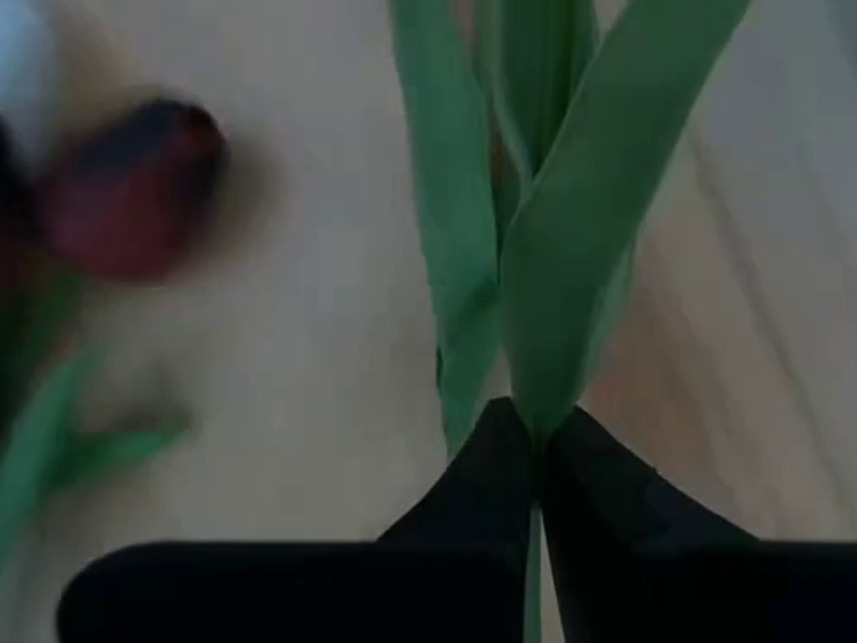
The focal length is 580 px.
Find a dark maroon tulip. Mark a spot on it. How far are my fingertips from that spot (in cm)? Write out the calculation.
Where the fingertips would meet: at (536, 422), depth ≈ 10.9 cm
Dark maroon tulip: at (127, 190), depth ≈ 12.0 cm
Ahead = object depth - fingertip depth = 12.0 - 10.9 = 1.1 cm
Right of the fingertips ≈ -8.4 cm
Down from the fingertips ≈ -4.6 cm
Distance = √(ahead² + right² + down²) = √(1.1² + (-8.4)² + (-4.6)²) = 9.6 cm
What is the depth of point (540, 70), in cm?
13.1
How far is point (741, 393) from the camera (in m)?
0.139
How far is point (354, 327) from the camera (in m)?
0.149
